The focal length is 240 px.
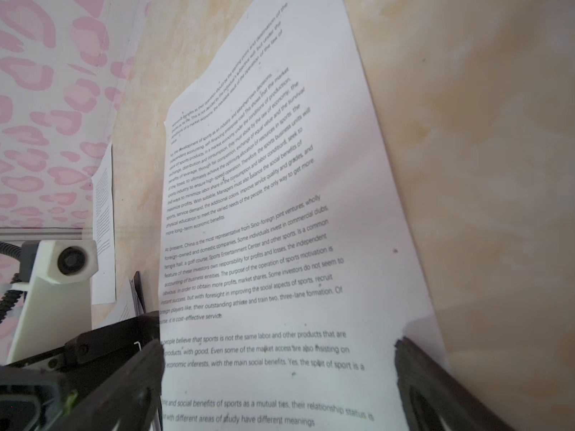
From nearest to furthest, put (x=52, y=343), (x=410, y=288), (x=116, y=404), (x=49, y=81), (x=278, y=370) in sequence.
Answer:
(x=116, y=404) < (x=410, y=288) < (x=278, y=370) < (x=52, y=343) < (x=49, y=81)

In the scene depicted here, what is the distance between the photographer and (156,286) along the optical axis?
28.5 centimetres

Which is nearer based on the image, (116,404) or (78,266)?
(116,404)

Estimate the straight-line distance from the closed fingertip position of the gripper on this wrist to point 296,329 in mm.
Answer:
37

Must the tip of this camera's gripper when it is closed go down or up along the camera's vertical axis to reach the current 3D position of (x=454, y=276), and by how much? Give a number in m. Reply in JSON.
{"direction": "up", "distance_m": 0.031}

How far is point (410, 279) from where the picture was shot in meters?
0.097

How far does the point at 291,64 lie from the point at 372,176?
0.084m

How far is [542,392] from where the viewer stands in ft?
0.238

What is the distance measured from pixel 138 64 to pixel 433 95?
1.413 ft

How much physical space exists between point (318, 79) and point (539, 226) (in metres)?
0.107

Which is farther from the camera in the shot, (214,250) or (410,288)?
(214,250)

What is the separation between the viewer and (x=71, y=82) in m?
0.412

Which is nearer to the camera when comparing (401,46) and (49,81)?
(401,46)

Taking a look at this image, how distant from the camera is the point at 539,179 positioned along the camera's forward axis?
74 millimetres

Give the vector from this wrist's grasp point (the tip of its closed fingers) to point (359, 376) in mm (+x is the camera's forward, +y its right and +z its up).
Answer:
(13, 36, -16)

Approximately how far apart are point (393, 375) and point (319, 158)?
0.096 meters

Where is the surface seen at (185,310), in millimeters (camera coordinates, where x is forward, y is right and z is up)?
(189, -81, -70)

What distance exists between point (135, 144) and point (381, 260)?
39.2cm

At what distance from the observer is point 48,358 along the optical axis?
164mm

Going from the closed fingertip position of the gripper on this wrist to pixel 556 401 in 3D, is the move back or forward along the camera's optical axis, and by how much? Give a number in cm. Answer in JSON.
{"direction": "back", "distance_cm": 2.4}

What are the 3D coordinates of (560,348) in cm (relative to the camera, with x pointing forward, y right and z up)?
(7.0, 7.7, -3.5)

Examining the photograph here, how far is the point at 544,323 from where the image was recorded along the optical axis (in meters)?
0.073

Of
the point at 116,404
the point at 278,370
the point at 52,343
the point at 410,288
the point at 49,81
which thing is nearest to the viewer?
the point at 116,404

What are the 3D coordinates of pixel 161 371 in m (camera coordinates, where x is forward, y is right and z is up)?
(0.090, -0.048, -0.056)

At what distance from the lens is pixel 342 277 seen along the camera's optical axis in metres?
0.115

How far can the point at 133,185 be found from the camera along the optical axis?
36.1 centimetres

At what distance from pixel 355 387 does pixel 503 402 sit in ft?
0.168
